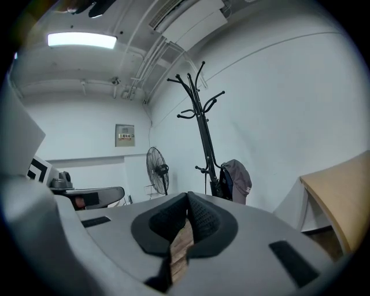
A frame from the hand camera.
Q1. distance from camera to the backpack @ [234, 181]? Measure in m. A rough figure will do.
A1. Roughly 0.4 metres

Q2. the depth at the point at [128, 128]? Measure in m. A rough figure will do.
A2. Roughly 2.0 metres

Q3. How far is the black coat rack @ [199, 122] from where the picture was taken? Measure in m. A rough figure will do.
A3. Roughly 0.5 metres

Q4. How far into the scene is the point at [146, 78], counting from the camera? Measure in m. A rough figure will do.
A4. Roughly 1.7 metres

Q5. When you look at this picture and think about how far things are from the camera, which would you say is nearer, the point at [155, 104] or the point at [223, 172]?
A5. The point at [223, 172]

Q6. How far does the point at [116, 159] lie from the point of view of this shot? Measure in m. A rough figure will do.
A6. Roughly 1.7 metres

